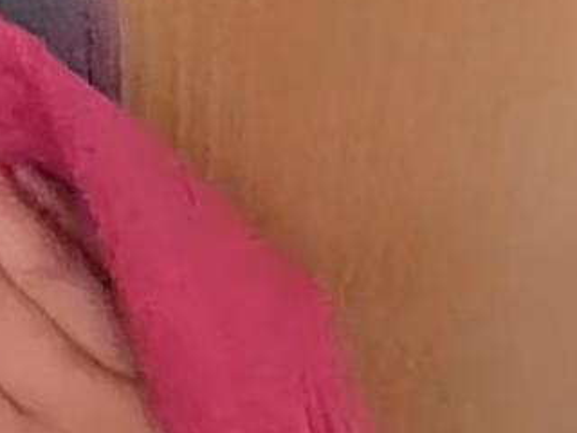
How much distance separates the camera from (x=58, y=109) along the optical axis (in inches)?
11.36

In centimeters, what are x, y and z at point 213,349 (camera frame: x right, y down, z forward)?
(-1.7, 3.0, 31.9)

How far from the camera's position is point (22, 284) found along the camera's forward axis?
1.029 ft

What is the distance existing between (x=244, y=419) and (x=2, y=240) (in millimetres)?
68

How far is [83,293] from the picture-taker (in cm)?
31.8

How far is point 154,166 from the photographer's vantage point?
31.5 cm

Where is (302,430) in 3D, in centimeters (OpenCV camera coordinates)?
(0.3, 5.0, 33.6)

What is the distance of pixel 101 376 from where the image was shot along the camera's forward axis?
31.9 centimetres

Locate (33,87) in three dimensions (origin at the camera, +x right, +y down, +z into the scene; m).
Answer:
(-0.051, -0.026, 0.284)

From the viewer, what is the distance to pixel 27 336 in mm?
314

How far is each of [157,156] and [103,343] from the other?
4.4cm

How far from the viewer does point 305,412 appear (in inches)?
13.32

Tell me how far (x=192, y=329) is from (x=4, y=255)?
0.045 m

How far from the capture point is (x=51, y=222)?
31.8cm

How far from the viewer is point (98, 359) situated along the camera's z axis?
319mm
